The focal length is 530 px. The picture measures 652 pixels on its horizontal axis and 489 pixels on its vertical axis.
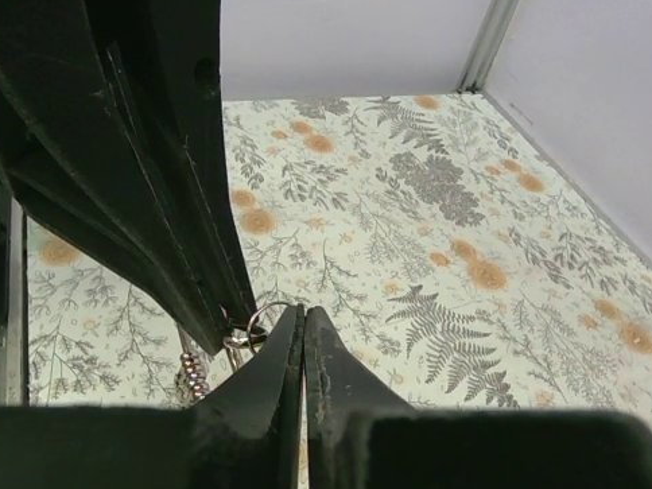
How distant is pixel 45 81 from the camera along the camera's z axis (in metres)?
0.098

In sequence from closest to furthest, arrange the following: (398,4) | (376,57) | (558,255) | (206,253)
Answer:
(206,253)
(558,255)
(398,4)
(376,57)

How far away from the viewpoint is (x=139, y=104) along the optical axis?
0.399 ft

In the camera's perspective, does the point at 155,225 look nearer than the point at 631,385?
Yes

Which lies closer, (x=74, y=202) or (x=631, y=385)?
(x=74, y=202)

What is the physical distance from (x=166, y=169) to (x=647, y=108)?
0.723 metres

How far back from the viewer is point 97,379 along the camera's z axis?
0.420 meters

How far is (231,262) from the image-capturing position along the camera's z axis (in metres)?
0.148

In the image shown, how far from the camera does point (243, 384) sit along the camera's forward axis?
89 mm

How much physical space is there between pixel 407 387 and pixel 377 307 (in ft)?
0.294

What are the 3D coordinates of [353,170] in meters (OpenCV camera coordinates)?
(0.035, -0.096, 0.686)

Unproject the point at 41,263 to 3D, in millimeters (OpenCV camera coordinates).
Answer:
(-269, 18, 487)

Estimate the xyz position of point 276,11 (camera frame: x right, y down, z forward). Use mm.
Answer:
(-70, -329, 744)

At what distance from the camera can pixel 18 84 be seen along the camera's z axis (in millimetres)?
95

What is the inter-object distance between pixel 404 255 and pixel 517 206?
206 mm

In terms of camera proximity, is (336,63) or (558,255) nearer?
(558,255)

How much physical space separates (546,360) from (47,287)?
19.00 inches

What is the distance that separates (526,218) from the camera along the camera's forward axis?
68.6 cm

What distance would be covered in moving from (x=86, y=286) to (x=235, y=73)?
1.430 ft

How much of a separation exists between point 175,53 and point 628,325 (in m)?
0.612

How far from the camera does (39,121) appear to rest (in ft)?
0.335

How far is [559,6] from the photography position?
77.8cm

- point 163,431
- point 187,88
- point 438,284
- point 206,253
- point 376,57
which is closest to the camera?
point 163,431
